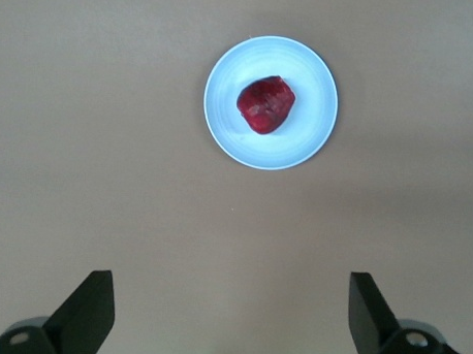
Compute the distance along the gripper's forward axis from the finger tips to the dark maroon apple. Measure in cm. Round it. 39 cm
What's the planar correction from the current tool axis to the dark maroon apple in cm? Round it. Right: 2 cm, up: 9 cm
